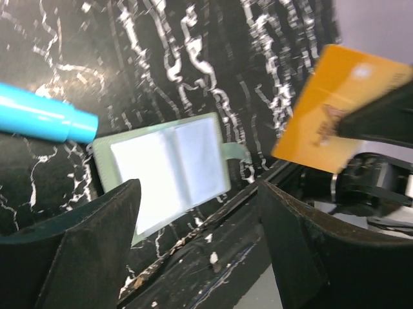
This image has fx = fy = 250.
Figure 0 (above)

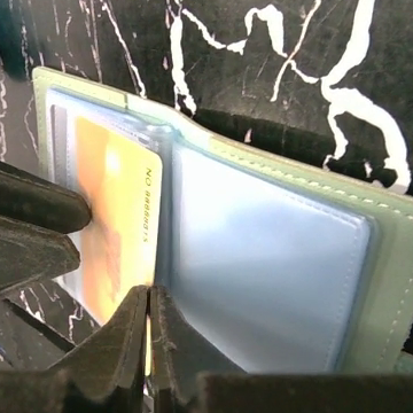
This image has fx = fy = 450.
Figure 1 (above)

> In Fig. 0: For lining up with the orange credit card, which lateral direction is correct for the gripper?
right
